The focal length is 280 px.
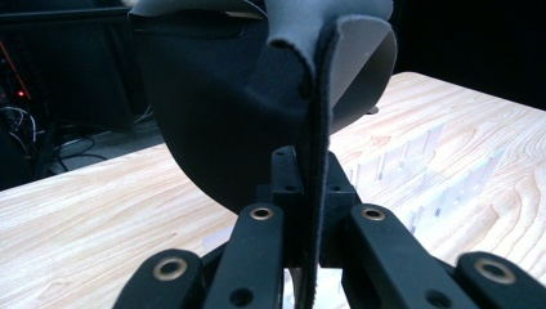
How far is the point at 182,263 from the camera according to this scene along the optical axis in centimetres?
5.9

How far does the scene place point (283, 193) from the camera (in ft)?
0.264

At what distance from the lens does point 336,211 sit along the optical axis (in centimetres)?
8.0

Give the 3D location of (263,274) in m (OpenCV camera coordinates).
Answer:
(-0.002, 0.023, 0.054)

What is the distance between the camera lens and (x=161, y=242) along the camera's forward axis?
36.1cm

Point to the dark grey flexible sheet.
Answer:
(258, 110)

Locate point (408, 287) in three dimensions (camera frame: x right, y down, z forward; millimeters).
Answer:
(25, 24, 51)

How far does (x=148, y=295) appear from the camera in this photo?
5.1 centimetres

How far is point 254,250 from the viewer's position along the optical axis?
0.198 ft

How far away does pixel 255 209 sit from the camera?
0.075 metres

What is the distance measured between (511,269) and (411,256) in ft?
0.064

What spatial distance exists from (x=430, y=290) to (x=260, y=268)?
0.032 meters

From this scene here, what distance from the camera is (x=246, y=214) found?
73mm

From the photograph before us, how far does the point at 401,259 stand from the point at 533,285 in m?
0.023
